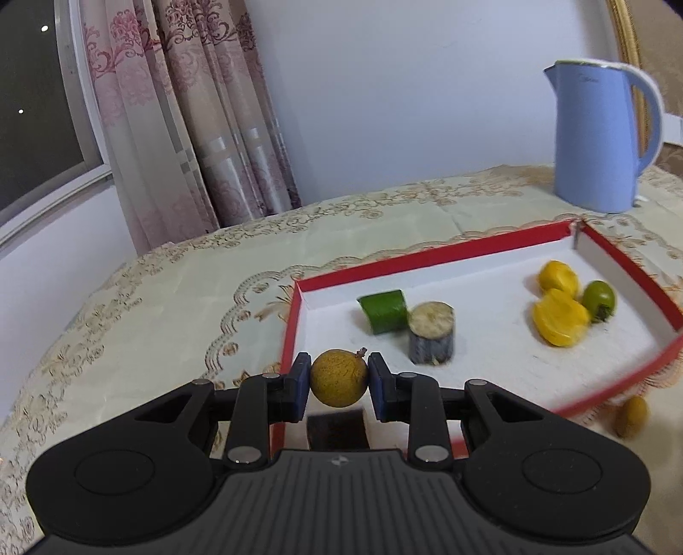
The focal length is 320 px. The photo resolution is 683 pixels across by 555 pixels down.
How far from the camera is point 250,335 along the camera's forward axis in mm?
310

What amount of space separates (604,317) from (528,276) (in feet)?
0.310

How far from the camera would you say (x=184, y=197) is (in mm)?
774

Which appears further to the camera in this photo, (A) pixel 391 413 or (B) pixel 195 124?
(B) pixel 195 124

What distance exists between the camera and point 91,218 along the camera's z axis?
716 millimetres

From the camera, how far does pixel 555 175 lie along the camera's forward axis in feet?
1.361

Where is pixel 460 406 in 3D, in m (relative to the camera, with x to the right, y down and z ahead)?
(0.039, 0.039, 0.092)

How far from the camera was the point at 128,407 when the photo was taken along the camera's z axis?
25.1 cm

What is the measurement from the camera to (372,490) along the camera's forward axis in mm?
51

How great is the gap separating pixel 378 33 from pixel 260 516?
1.248 metres

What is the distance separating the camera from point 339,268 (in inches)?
14.90

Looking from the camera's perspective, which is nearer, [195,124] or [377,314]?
[377,314]

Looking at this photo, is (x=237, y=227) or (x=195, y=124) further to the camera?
(x=195, y=124)

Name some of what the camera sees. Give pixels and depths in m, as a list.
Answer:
- dark chunk (335, 429): 0.162 m
- green tomato (599, 299): 0.190 m
- dark cylinder (431, 333): 0.210 m
- small round brown-yellow fruit (338, 376): 0.130 m
- red tray (427, 252): 0.297 m

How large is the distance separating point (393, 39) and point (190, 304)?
1078 millimetres

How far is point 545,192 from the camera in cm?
43.6

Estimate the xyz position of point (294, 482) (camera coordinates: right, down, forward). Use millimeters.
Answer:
(-9, 38, 53)

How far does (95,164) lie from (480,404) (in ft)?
3.511
